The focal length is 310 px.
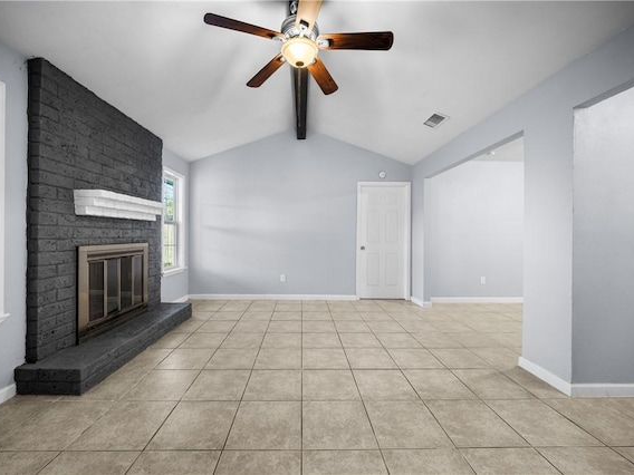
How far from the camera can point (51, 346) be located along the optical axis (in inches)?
91.9

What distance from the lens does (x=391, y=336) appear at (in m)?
3.59

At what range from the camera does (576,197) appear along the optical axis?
229cm

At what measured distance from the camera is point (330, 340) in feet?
11.2

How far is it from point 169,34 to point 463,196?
481cm

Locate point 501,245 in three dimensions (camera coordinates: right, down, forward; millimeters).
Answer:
(3151, 146, 5391)

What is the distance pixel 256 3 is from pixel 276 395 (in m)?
2.84

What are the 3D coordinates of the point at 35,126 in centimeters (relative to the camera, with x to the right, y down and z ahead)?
(-208, -82, 221)

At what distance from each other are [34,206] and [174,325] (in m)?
1.97

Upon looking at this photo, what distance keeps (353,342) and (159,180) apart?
131 inches

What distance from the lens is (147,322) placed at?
10.6 feet

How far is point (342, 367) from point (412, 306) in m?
2.77

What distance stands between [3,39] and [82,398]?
2.49 m

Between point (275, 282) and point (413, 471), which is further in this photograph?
point (275, 282)

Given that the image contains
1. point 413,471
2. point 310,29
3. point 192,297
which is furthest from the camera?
point 192,297

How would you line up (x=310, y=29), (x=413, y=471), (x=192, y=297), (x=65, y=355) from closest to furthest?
1. (x=413, y=471)
2. (x=310, y=29)
3. (x=65, y=355)
4. (x=192, y=297)

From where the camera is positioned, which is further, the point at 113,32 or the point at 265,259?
the point at 265,259

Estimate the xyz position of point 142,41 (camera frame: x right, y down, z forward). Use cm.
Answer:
(-135, -151, 233)

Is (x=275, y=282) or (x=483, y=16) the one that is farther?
(x=275, y=282)

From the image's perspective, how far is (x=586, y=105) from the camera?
2.26 meters

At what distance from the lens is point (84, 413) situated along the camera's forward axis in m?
1.93

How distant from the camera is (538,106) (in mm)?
2617

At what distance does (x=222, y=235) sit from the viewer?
17.5 ft
